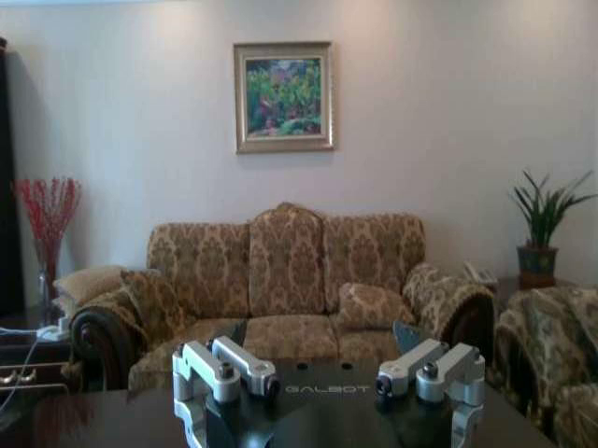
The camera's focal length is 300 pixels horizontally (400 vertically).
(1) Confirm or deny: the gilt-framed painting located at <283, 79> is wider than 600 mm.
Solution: Yes.
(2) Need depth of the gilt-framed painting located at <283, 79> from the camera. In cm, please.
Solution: Around 244.6 cm.
